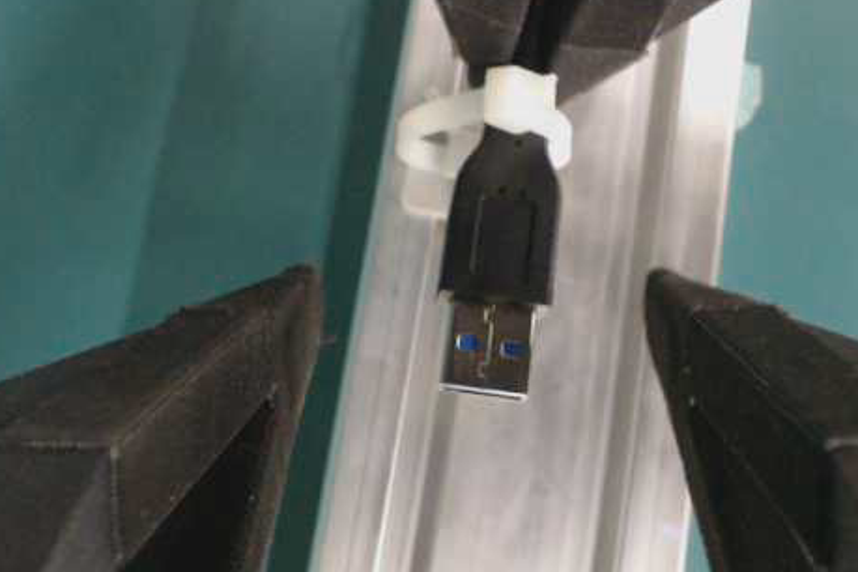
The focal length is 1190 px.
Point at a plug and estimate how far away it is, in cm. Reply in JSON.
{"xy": [500, 236], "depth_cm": 15.6}
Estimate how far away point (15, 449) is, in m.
0.088
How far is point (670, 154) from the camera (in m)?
0.217
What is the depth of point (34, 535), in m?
0.078
